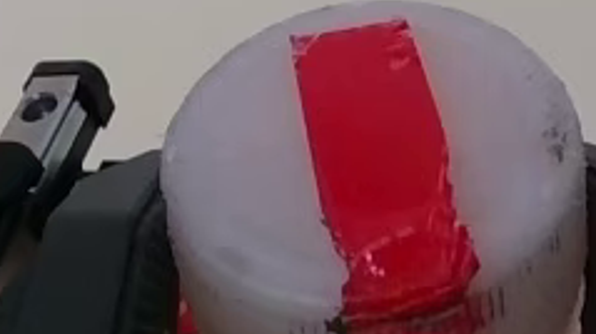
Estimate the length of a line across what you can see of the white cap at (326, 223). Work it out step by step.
Real size: about 3.6 cm
Endpoints: (170, 223), (584, 223)
Apparent size = 584 - 170 = 414 px
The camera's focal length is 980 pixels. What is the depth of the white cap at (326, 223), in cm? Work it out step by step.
Depth = focal length * real size / apparent size = 980 * 3.6 / 414 = 8.5 cm
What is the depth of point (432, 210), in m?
0.081
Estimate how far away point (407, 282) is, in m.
0.077
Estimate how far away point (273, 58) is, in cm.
9.7
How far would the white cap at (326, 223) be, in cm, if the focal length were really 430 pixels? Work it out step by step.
Depth = focal length * real size / apparent size = 430 * 3.6 / 414 = 3.7 cm
